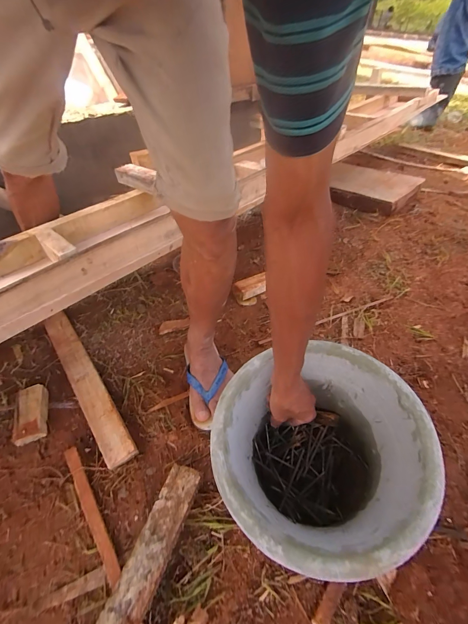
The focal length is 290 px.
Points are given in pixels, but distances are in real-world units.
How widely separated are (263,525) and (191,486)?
0.208m

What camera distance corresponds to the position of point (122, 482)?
0.547m

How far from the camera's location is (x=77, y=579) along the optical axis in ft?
1.491

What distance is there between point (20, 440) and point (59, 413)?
0.084m

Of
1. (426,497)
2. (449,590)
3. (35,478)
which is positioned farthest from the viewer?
(35,478)

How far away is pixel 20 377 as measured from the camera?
0.716 m

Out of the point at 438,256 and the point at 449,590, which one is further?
the point at 438,256

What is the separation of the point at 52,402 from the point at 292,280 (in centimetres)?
66.1

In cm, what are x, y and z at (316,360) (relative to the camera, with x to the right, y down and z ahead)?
(14.0, 8.2, 49.1)

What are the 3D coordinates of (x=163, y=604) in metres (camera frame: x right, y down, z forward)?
(-0.103, 0.431, 0.427)

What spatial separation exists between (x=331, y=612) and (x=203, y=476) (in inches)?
10.30

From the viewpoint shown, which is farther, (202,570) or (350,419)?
(350,419)

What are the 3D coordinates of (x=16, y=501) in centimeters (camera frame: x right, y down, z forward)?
(-40.6, 35.3, 54.0)

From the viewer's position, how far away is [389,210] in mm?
1206

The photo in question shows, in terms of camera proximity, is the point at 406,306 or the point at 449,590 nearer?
the point at 449,590

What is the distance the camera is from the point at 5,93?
18.22 inches

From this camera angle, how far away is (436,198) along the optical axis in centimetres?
132.8

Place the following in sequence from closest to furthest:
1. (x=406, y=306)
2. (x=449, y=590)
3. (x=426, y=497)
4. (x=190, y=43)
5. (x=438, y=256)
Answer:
(x=190, y=43)
(x=426, y=497)
(x=449, y=590)
(x=406, y=306)
(x=438, y=256)

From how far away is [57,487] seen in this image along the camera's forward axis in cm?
55.1

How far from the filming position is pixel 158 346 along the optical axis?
78.0 centimetres

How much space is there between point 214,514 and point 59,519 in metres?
0.278

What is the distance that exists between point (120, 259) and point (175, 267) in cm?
40.2

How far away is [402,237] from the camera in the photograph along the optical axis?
3.602ft
